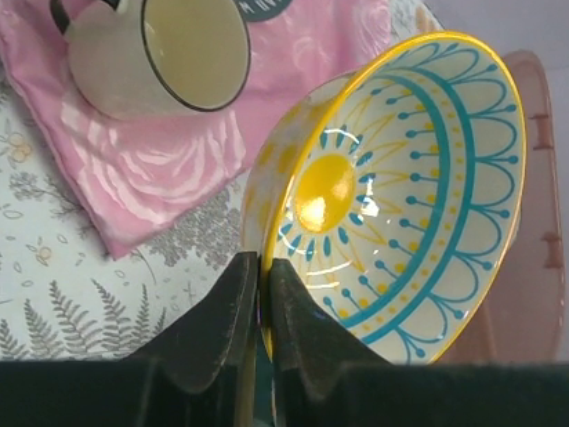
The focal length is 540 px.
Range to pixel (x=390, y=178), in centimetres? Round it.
The estimated depth of pixel (x=390, y=178) from the camera is 22 centimetres.
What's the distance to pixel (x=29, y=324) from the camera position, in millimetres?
The distance between the lens and pixel (x=29, y=324) is 327 millimetres.
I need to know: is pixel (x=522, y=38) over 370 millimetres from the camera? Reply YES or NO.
YES
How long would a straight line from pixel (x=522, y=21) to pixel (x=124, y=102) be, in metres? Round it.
Pixel (x=522, y=21) and pixel (x=124, y=102) sit about 0.72 metres from each other.
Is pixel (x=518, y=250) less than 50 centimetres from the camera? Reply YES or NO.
NO
